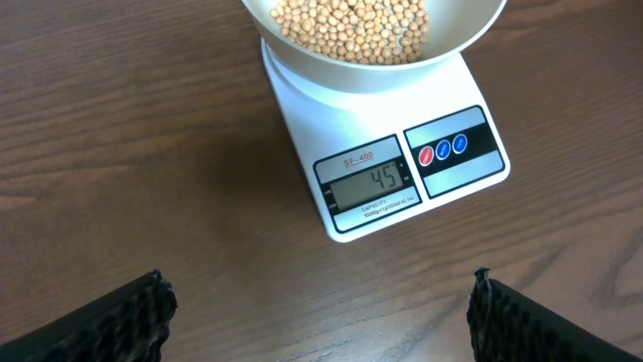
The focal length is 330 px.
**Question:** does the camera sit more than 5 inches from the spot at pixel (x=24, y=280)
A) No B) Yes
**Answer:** B)

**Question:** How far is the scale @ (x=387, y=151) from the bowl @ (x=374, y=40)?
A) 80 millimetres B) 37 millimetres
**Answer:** A)

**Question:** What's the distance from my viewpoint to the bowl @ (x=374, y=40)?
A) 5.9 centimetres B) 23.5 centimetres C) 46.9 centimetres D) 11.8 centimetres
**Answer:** B)

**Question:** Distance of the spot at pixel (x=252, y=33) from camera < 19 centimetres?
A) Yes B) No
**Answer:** B)

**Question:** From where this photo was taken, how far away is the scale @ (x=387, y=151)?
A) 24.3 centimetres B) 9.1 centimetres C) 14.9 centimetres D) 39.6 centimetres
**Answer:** A)

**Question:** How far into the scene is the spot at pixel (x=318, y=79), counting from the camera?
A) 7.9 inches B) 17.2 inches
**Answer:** A)

